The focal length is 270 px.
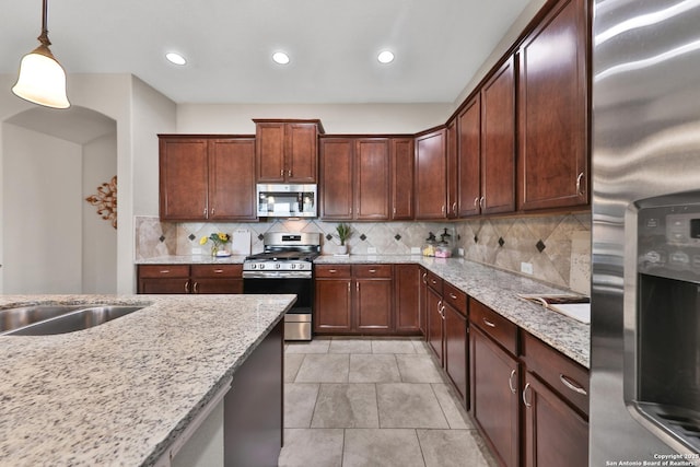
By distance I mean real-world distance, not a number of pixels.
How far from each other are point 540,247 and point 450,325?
2.89 ft

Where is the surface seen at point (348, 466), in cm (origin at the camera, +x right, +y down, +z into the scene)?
(-1, 130, 151)

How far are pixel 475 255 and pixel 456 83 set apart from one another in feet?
6.68

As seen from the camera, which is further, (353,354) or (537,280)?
(353,354)

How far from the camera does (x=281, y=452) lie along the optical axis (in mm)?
1629

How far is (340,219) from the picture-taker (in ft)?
11.5

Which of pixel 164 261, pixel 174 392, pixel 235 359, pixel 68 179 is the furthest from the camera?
pixel 68 179

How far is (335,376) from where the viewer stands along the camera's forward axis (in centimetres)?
239

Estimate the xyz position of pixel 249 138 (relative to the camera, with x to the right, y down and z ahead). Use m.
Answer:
(-1.28, -1.22, 3.46)

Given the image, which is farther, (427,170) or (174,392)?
(427,170)

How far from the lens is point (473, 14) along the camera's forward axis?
7.09ft

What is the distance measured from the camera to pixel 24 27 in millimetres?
2381

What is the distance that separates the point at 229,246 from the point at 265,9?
276cm

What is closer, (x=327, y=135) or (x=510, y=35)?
(x=510, y=35)

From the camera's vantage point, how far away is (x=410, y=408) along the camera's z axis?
1972 mm

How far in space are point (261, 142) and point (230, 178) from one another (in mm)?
633

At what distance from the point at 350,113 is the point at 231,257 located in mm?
2499

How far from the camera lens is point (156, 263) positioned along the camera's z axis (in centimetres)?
306

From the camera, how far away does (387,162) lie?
3.47 meters

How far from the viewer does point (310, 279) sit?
3096 mm

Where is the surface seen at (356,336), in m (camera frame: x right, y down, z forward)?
(0.07, 1.23, 3.23)

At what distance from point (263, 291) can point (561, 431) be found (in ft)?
8.92

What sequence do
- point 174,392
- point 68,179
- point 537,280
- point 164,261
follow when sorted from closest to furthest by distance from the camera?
point 174,392 → point 537,280 → point 164,261 → point 68,179
